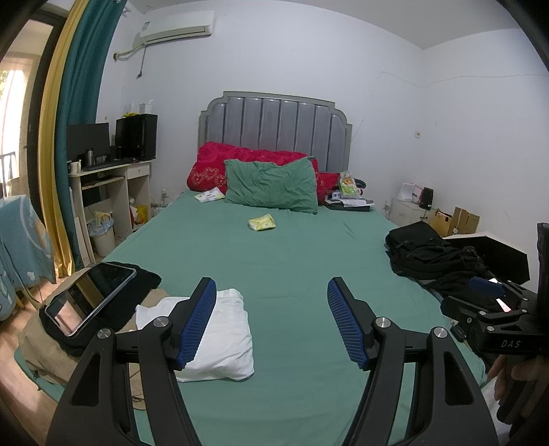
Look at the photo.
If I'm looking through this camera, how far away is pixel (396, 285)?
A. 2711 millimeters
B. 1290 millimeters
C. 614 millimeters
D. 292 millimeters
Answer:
C
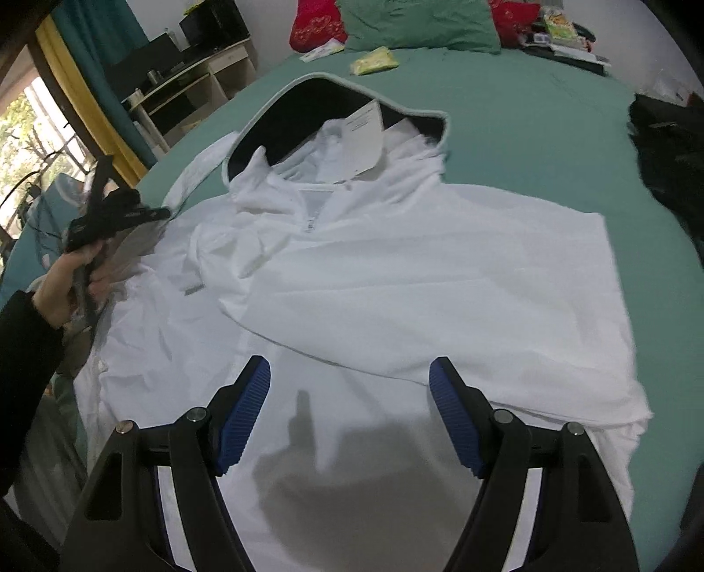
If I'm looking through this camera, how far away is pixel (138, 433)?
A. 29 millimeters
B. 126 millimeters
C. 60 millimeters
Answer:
C
